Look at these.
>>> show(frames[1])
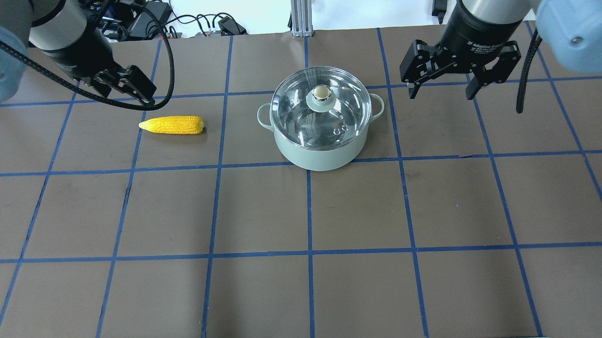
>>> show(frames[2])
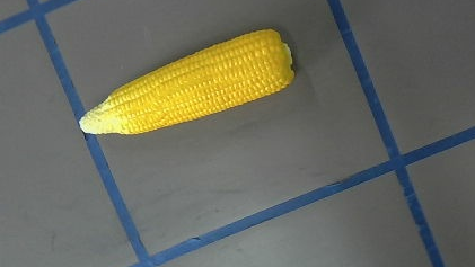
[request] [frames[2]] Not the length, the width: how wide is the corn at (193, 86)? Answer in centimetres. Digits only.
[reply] 4.8
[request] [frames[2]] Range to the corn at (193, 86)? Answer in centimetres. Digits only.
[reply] 40.9
